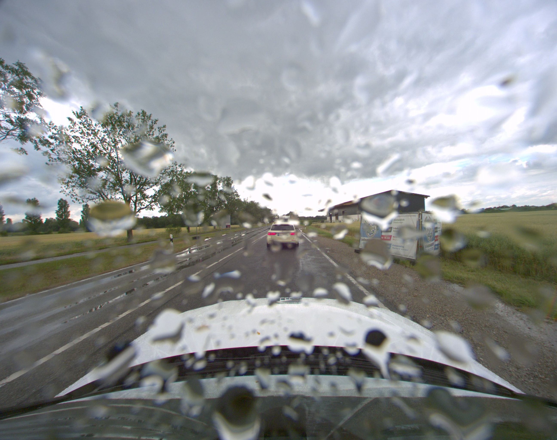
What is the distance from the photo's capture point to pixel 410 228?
7.84 meters

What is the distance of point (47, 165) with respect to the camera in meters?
16.9

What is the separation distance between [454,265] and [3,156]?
22.1 metres

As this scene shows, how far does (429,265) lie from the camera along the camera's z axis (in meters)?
6.70

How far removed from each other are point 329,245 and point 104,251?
16.1 metres

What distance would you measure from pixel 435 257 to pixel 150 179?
23.7 m

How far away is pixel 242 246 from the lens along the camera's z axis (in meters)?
12.6

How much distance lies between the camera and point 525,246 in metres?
6.27

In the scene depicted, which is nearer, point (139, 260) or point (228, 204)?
point (139, 260)

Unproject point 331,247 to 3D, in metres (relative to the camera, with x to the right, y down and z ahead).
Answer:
(2.91, 1.67, 12.29)

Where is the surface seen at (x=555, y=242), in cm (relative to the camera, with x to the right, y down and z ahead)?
(772, 66, 589)

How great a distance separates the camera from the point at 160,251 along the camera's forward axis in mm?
13489

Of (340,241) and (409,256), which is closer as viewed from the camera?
(409,256)

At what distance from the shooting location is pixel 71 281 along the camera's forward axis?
6.25 metres

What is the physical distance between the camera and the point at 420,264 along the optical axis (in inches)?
274

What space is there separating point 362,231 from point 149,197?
21.5m

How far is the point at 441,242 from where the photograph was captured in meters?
8.96

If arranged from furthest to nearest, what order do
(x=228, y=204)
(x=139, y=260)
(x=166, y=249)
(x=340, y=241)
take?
1. (x=228, y=204)
2. (x=340, y=241)
3. (x=166, y=249)
4. (x=139, y=260)

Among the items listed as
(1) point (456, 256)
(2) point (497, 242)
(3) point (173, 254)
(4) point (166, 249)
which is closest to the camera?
(2) point (497, 242)

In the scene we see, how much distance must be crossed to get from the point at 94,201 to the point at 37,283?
1990cm

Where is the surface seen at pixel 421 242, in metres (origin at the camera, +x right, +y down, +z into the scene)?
(4.97, 0.83, 7.46)

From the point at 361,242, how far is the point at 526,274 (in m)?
5.43

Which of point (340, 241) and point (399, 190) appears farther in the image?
point (399, 190)
